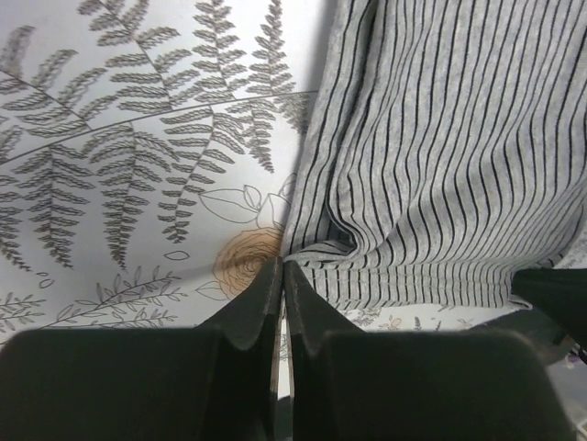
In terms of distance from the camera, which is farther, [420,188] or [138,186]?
[420,188]

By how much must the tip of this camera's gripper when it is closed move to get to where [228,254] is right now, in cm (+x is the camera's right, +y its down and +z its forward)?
(-2.3, -0.5, 0.2)

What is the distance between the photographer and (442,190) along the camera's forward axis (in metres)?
0.169

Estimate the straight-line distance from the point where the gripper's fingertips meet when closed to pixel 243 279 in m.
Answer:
0.023

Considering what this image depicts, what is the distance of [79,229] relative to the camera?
0.122 metres

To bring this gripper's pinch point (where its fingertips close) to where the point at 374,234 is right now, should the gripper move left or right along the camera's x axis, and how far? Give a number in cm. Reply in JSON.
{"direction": "right", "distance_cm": 4.1}

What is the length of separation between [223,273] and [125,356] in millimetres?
125

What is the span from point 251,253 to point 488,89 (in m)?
0.120

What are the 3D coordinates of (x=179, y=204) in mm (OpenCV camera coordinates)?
(-39, -7, 131)

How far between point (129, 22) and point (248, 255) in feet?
0.308

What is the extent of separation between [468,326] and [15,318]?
281mm

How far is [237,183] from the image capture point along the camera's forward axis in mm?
135

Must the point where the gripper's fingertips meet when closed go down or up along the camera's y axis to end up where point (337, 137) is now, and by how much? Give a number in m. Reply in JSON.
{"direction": "up", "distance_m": 0.051}

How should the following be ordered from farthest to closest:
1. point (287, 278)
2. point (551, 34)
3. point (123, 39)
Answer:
1. point (551, 34)
2. point (287, 278)
3. point (123, 39)

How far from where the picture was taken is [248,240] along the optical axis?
151 mm

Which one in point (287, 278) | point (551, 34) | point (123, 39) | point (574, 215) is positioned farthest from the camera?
point (574, 215)

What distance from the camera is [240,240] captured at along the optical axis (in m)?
0.150

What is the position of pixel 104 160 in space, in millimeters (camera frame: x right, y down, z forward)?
(-58, -20, 113)

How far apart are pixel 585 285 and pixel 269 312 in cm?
21.3

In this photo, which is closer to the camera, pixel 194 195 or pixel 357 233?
pixel 194 195

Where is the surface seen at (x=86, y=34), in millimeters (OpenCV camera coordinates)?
(-53, -50, 95)

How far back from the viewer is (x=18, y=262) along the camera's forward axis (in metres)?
0.121

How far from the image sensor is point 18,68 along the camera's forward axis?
0.094 m

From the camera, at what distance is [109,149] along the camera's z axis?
112mm

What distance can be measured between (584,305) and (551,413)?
0.240 m

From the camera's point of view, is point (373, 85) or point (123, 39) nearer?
point (123, 39)

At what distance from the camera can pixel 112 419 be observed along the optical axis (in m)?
0.029
